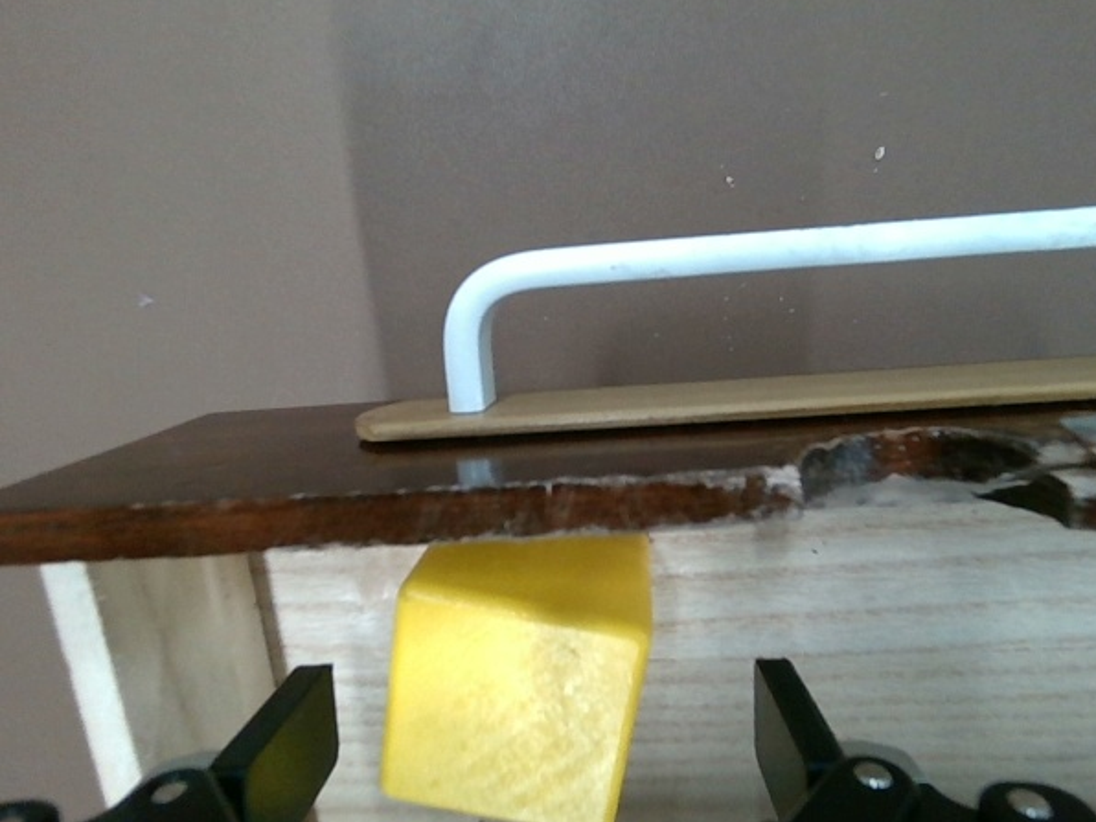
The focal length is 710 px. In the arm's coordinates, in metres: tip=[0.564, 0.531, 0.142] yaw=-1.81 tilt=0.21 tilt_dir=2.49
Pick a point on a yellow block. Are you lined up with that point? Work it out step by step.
Yellow block: at (523, 683)
Spot straight below the gripper: (546, 673)
Offset right in the image ≈ 0.000 m
Offset up in the image ≈ 0.017 m
Image right, in the arm's axes = (cos(yaw), sin(yaw)) = (cos(-1.81), sin(-1.81)) = (-0.237, -0.972)
Image up, in the arm's axes = (-sin(yaw), cos(yaw)) = (0.972, -0.237)
Move = offset right × image right + offset up × image up = 0.000 × (-0.237, -0.972) + 0.017 × (0.972, -0.237) = (0.017, -0.004) m
New position = tip + move = (0.564, 0.531) + (0.017, -0.004) = (0.581, 0.527) m
Length of the move = √(0.017² + (-0.004)²) = 0.017 m
Lined up (within 0.02 m)? 0.017 < 0.02, so yes
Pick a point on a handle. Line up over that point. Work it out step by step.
Handle: at (736, 256)
Spot straight below the gripper: (546, 673)
Offset right in the image ≈ 0.039 m
Offset up in the image ≈ 0.095 m
Image right, in the arm's axes = (cos(yaw), sin(yaw)) = (cos(-1.81), sin(-1.81)) = (-0.237, -0.972)
Image up, in the arm's axes = (-sin(yaw), cos(yaw)) = (0.972, -0.237)
Move = offset right × image right + offset up × image up = 0.039 × (-0.237, -0.972) + 0.095 × (0.972, -0.237) = (0.083, -0.060) m
New position = tip + move = (0.564, 0.531) + (0.083, -0.060) = (0.647, 0.471) m
Length of the move = √(0.083² + (-0.060)²) = 0.102 m
Lined up before the move (within 0.02 m)? 0.102 ≥ 0.02, so no
